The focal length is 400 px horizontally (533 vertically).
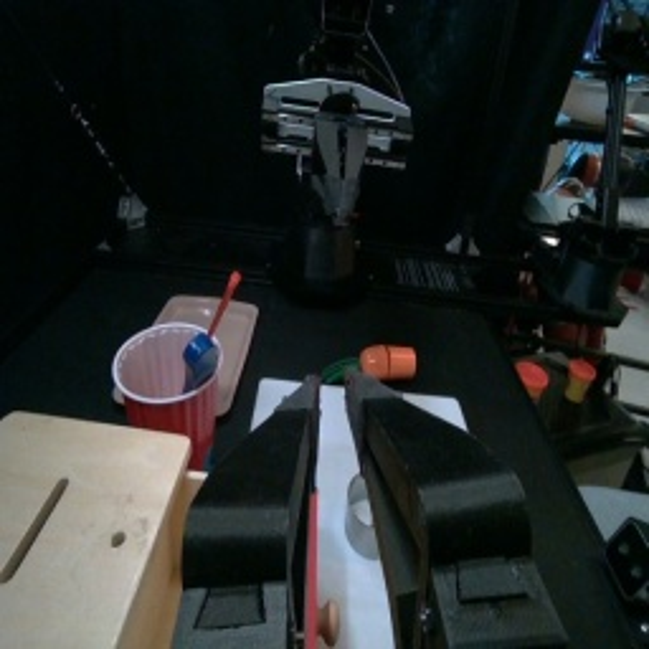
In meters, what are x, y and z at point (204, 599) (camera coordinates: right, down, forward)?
(-0.021, 0.036, 0.069)

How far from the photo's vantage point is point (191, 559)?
0.226 feet

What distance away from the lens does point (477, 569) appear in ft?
0.231

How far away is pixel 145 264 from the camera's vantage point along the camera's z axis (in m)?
0.684

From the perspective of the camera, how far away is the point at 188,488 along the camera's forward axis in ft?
0.979

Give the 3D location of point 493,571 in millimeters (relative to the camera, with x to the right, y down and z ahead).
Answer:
(30, 33, 70)

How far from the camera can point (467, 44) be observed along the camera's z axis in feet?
2.355

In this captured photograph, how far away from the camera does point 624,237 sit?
657 millimetres

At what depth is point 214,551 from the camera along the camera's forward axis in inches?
2.73

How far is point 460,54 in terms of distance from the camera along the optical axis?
0.722 m

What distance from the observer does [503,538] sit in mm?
71
